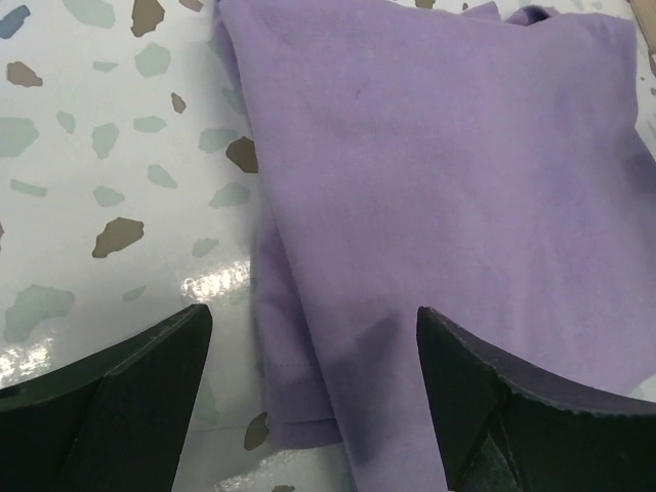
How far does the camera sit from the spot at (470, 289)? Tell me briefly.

Close to 179 mm.

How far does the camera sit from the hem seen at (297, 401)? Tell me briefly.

Close to 152 mm.

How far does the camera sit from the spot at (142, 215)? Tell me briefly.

Close to 150 mm.

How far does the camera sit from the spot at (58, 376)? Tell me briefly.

Close to 82 mm.

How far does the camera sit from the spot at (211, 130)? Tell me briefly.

Close to 165 mm.

